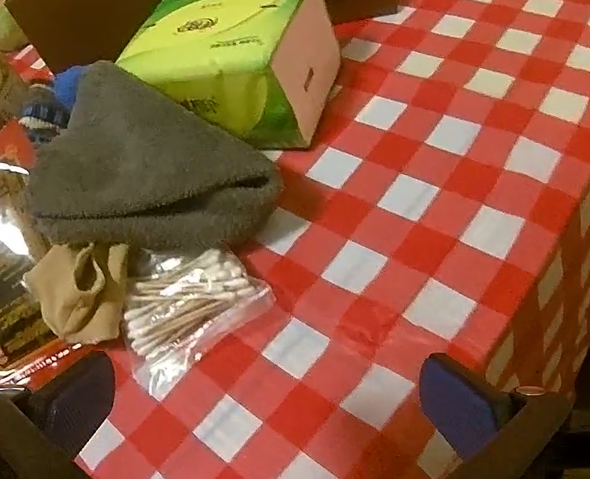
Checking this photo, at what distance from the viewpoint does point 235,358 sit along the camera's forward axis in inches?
11.54

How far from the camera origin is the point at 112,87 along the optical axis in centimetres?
33.1

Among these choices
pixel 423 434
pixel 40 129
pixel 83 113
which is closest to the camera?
pixel 423 434

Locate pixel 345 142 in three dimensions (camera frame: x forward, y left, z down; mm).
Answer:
(363, -33, -63)

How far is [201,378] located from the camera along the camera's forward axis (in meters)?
0.292

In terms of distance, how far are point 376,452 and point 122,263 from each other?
17.2cm

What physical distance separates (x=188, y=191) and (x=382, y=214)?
0.110 metres

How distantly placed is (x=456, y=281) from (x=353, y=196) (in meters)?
0.087

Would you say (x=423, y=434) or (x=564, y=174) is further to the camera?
(x=564, y=174)

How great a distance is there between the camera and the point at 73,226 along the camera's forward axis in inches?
11.81

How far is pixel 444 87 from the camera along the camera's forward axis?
0.365 meters

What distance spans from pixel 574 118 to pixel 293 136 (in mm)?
182

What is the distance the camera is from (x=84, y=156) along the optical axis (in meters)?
0.312

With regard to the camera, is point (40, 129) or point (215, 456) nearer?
point (215, 456)

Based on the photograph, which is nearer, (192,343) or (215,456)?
(215,456)

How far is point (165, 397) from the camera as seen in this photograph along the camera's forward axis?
11.41 inches

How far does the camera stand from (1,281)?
322 mm

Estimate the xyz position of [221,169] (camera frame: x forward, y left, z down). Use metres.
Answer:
(0.299, 0.039, -0.038)

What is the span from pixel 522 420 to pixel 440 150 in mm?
269

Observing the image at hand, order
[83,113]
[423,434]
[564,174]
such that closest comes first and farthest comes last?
[423,434]
[564,174]
[83,113]

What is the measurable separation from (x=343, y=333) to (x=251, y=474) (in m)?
0.084

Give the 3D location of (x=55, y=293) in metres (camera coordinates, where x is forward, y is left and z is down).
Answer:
(0.306, 0.140, 0.032)

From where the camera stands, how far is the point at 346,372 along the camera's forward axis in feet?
0.878
